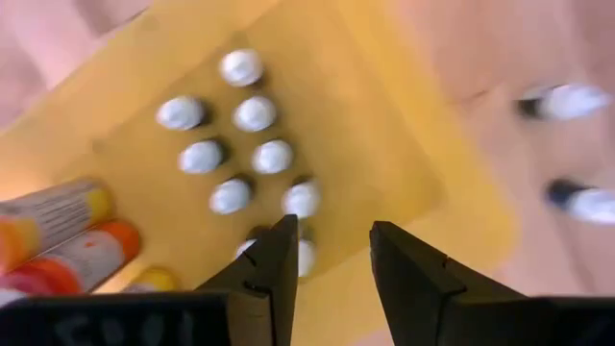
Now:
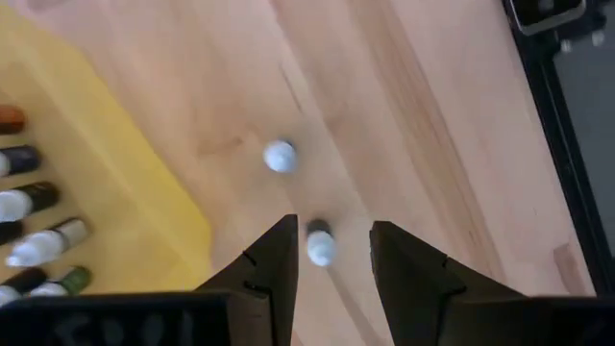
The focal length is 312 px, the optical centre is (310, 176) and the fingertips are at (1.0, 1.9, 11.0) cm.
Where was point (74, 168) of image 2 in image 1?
[309, 124]
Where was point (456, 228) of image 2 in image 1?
out of view
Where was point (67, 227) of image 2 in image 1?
[298, 184]
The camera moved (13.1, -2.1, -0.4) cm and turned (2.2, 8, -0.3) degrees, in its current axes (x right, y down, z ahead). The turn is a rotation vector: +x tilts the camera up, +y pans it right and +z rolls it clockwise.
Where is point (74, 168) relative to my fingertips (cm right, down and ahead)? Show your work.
Same point in image 1: (309, 124)
Lens distortion: small
Corrected for the turn = (309, 124) rotated by (-2.2, -8, 0.3) degrees = (266, 136)
Shift in x = 266 - 74 = 192 px
Pixels from centre = 266 - 310 = -44 px
Depth = (focal length * move right - pixels from centre * move ahead) / shift = (312 * 13.1 - (-44) * (-0.4)) / 192 = (4087.2 - 17.6) / 192 = 4069.6 / 192 = 21.2 cm
Right of the camera: about -16.2 cm
Down from the camera: about -0.5 cm
Offset = (right, down, depth) - fingertips = (-16.2, -0.5, 21.2) - (1.0, 1.9, 11.0) = (-17.2, -2.4, 10.2) cm
If I closed now, would that point be between the fingertips? no
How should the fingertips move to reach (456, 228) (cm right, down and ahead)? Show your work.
Same point in image 1: out of view, so can't triangulate
Depth by eye: about 23.5 cm
Right of the camera = (x - centre x) * depth / focal length = (456 - 310) * 23.5 / 312 = 11.0 cm
Down from the camera = (y - centre y) * depth / focal length = (228 - 176) * 23.5 / 312 = 3.9 cm
Offset = (right, down, depth) - fingertips = (11.0, 3.9, 23.5) - (1.0, 1.9, 11.0) = (10.0, 2.0, 12.5) cm
If I closed now, would that point be between the fingertips? no
